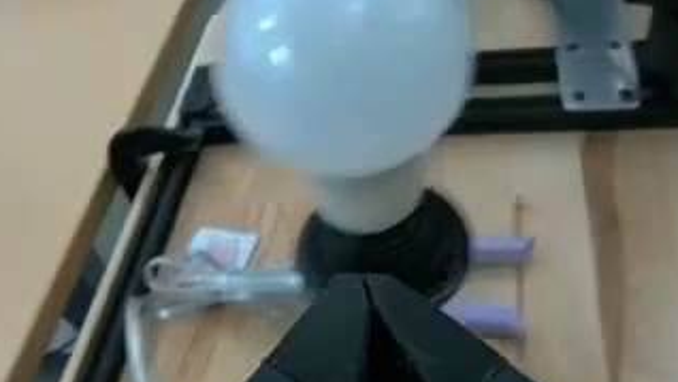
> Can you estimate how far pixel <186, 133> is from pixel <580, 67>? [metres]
0.297 m
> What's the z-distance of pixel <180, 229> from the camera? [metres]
0.498 m
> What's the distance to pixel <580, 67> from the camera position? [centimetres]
50.9 cm
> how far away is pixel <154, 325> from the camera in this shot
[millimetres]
448 mm
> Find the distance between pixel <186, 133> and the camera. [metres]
0.528 m
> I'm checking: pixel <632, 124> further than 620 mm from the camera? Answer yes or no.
no
